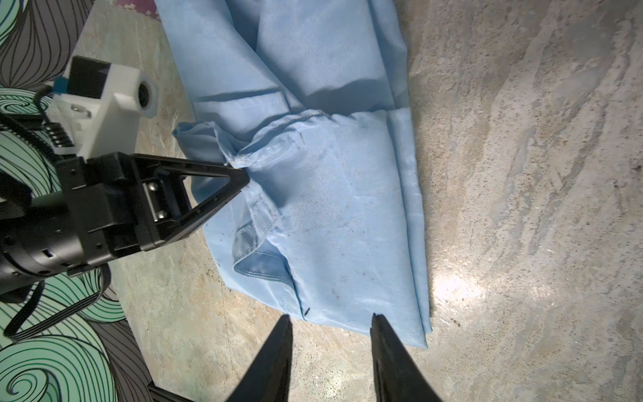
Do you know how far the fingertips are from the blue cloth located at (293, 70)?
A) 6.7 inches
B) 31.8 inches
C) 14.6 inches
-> A
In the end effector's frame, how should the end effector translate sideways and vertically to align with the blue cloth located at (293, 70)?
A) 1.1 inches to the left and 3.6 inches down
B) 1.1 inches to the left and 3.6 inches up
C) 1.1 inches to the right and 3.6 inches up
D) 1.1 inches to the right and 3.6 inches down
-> B
